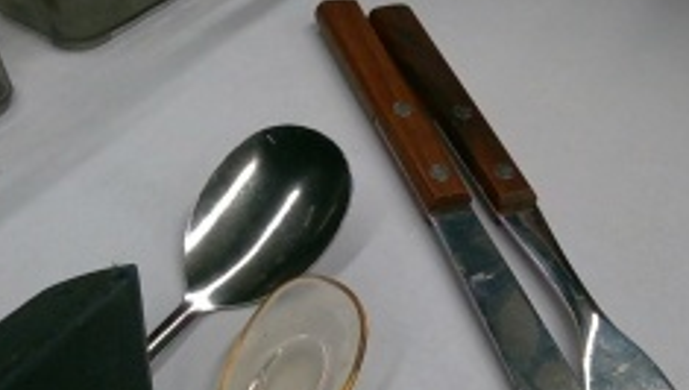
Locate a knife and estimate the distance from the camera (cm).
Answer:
(482,262), 16.3 cm

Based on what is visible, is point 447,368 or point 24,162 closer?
point 447,368

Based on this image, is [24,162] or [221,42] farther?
[221,42]

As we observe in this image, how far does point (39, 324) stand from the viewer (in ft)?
0.226

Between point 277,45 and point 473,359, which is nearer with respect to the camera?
point 473,359

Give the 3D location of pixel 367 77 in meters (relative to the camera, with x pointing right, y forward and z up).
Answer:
(0.008, 0.204, 0.037)

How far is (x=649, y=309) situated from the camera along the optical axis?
6.37 inches

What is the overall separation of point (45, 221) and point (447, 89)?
0.121 metres

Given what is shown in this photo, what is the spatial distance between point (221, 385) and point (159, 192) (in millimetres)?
62

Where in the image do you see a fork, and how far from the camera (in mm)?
[599, 350], 149 mm

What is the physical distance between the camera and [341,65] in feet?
0.707

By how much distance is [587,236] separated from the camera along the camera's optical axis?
7.02 inches

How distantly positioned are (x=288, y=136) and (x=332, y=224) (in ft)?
0.086

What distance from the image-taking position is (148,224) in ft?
0.562

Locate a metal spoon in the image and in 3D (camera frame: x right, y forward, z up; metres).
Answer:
(262, 209), at (-0.020, 0.160, -0.004)

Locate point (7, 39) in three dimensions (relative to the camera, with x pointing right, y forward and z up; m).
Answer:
(-0.108, 0.219, 0.050)

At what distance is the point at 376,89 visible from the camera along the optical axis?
0.657ft

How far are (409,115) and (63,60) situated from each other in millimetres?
112

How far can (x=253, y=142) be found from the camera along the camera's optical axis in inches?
6.65

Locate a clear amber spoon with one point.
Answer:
(282,385)

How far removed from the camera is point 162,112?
0.201m
